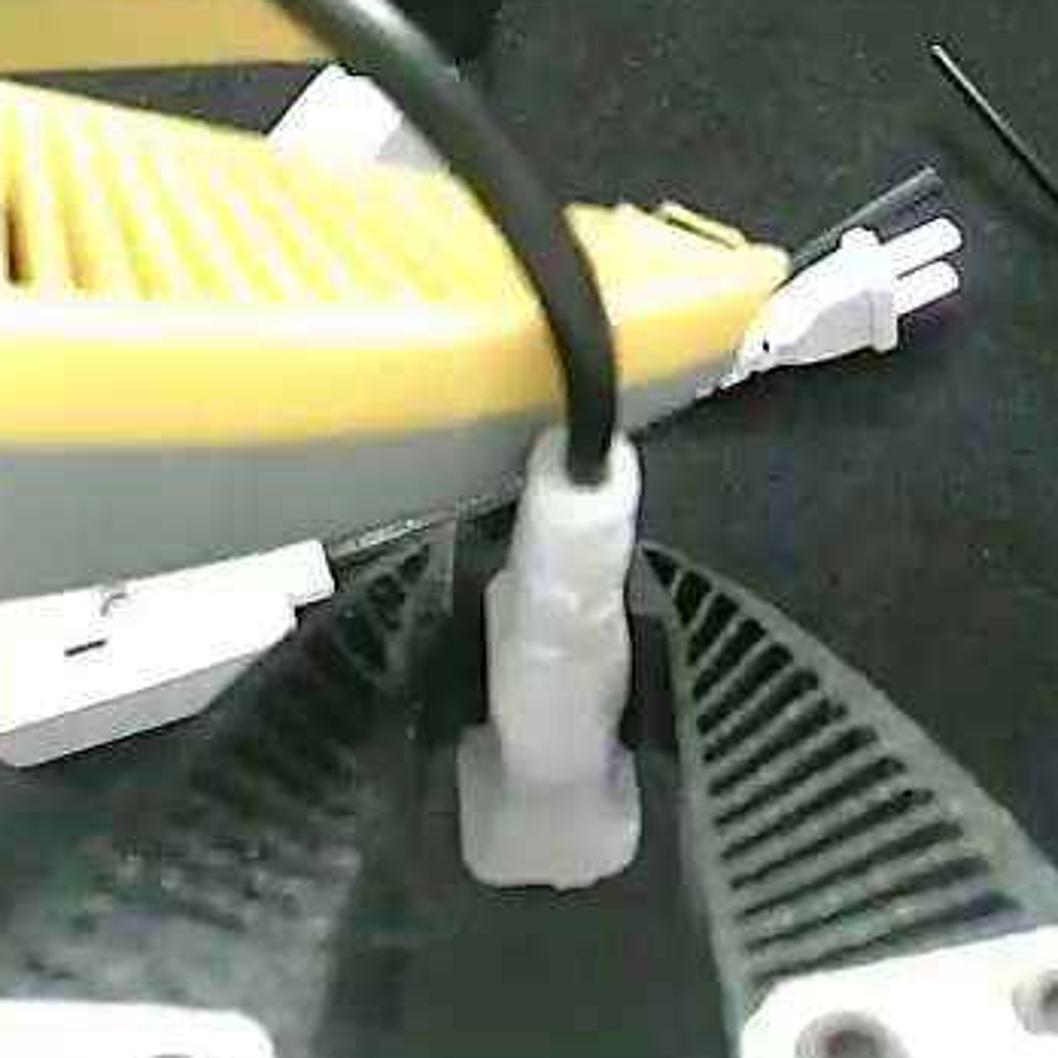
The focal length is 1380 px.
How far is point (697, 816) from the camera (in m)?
0.10
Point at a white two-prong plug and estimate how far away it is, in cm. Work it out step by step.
Pixel: (560, 706)
Endpoints: (487, 659), (630, 659)
Apparent size = 630 - 487 = 143 px
Actual size ≈ 1.1 cm
Distance = focal length × actual size / apparent size = 1380 × 1.1 / 143 = 10.6 cm
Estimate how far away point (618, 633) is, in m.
0.11
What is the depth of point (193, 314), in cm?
7.2
